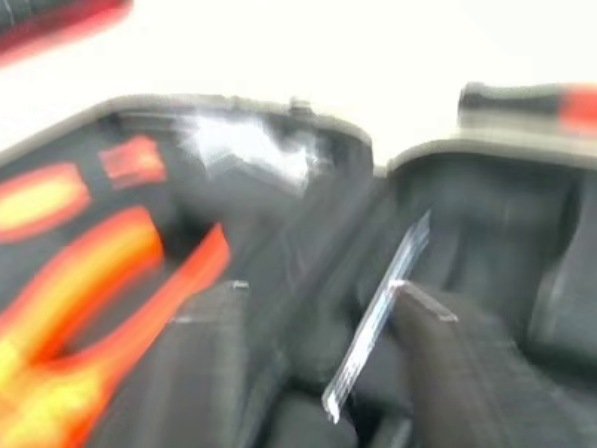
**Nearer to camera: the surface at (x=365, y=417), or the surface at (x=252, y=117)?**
surface at (x=365, y=417)

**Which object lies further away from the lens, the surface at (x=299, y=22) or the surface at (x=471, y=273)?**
surface at (x=299, y=22)

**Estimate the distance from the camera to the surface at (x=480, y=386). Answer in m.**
0.07

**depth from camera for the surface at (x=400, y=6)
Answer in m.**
0.49

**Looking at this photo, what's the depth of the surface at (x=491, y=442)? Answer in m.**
0.06

